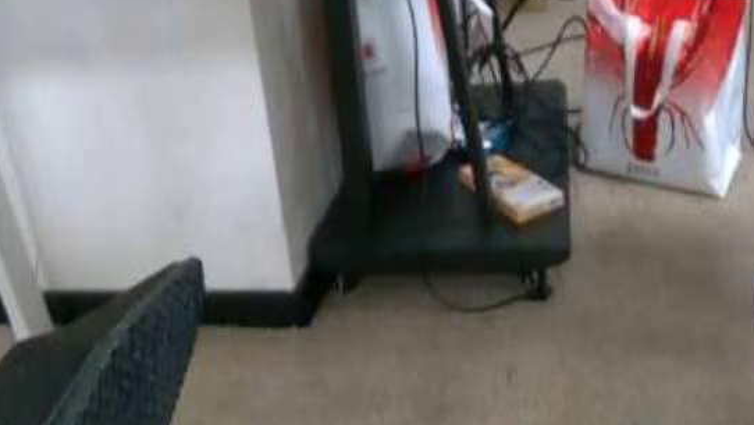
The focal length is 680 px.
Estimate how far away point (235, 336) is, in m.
1.047
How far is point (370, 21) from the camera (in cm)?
106.6
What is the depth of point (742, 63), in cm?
120.1
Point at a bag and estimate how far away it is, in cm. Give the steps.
Pixel: (665, 59)
Endpoints: (587, 72), (745, 82)
Size in pixels = √((745 − 587)² + (82 − 72)²) = 158 px
Actual size ≈ 27.9 cm
Distance = focal length × actual size ÷ size in pixels = 680 × 27.9 ÷ 158 = 120.1 cm
